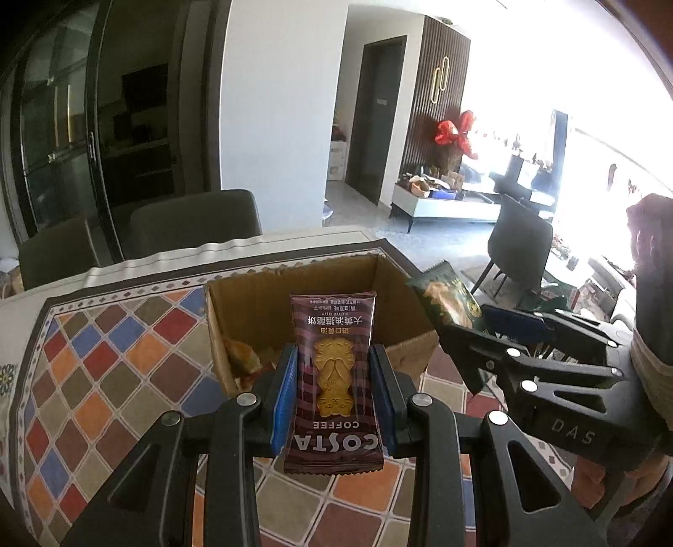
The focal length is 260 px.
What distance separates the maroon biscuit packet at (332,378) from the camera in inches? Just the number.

4.5

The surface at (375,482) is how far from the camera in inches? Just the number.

9.5

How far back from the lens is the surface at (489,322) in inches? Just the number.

6.1

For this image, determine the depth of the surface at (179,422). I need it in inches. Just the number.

2.5

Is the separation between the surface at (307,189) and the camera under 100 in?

Yes.

